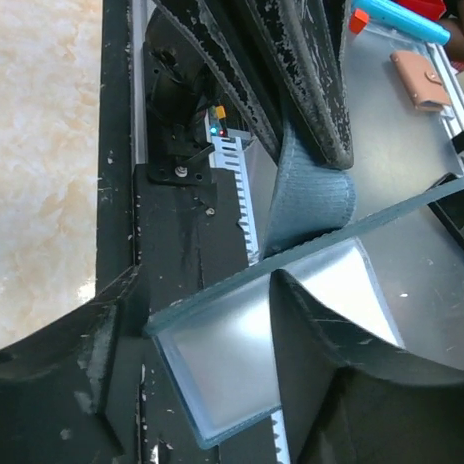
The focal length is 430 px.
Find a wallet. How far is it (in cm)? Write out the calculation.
Pixel: (418, 74)
Edges: (407, 51), (437, 111)
Apparent span = sqrt((437 - 407)^2 + (111 - 51)^2) = 67 px
True span ≈ 11.3 cm
Depth = focal length * true span / apparent span = 430 * 11.3 / 67 = 72.5 cm
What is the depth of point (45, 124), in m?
0.436
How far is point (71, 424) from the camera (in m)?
0.068
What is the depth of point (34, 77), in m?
0.455
